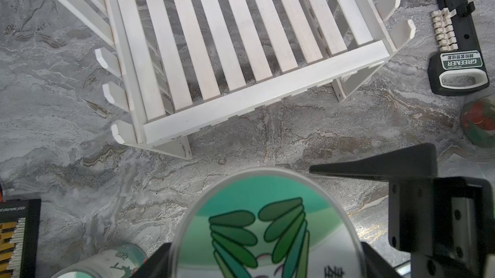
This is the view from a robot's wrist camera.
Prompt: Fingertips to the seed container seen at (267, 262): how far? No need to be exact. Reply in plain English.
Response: Measured at the fingertips, my distance to the seed container is 15 mm.

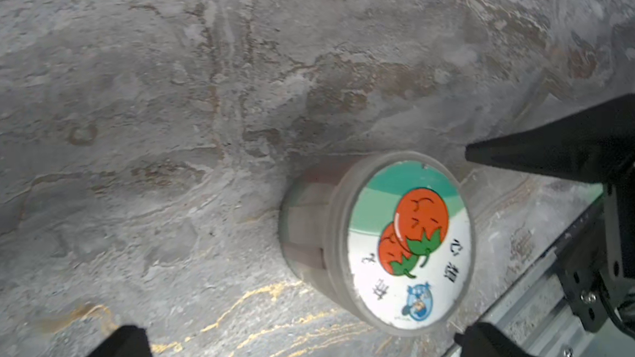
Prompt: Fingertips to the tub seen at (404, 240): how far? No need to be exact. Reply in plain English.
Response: Measured at the fingertips, my distance to the tub seen at (404, 240) is 97 mm.

